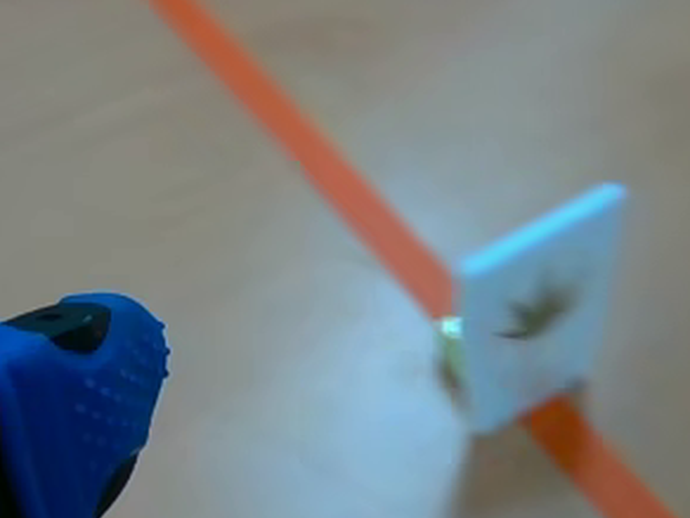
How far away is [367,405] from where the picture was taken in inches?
12.78

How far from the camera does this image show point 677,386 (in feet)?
1.060

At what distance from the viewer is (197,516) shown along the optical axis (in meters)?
0.303

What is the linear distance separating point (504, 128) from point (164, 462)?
0.200m

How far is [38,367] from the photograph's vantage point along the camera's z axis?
9.2cm

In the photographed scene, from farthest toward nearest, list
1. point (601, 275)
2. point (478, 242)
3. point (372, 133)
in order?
1. point (372, 133)
2. point (478, 242)
3. point (601, 275)

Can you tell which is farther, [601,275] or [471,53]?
[471,53]

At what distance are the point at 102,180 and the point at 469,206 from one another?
0.488ft

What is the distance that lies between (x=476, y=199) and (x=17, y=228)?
7.10 inches

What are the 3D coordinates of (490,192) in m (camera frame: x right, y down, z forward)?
(0.061, -0.027, 0.382)

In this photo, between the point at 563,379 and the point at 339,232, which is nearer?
the point at 563,379

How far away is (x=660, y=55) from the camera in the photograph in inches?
16.95

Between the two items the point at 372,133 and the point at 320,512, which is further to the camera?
the point at 372,133

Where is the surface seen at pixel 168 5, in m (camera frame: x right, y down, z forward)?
(-0.082, -0.120, 0.459)

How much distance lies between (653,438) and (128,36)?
0.969 feet

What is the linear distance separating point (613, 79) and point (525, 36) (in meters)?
0.048

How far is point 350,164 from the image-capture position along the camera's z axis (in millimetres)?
394

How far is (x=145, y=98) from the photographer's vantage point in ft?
1.379

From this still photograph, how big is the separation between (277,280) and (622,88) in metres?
0.184

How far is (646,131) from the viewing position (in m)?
0.400

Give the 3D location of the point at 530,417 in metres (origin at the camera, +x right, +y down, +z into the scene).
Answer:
(0.065, 0.055, 0.319)

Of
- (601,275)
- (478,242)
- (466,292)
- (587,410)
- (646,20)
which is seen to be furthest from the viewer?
(646,20)

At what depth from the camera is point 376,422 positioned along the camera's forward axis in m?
0.321
